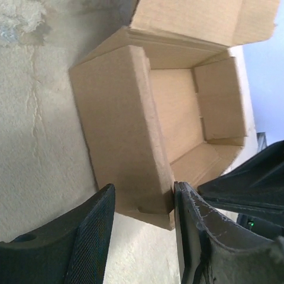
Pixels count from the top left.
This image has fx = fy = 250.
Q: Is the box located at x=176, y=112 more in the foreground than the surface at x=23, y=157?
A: No.
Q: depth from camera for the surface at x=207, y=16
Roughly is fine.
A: 18 cm.
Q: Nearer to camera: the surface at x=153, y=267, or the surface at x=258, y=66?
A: The surface at x=153, y=267.
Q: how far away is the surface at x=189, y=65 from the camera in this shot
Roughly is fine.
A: 26 cm.
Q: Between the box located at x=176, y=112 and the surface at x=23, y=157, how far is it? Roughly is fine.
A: 16 cm.
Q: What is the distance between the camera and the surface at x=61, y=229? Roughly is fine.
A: 8 cm.
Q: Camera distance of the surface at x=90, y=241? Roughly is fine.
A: 9 cm.
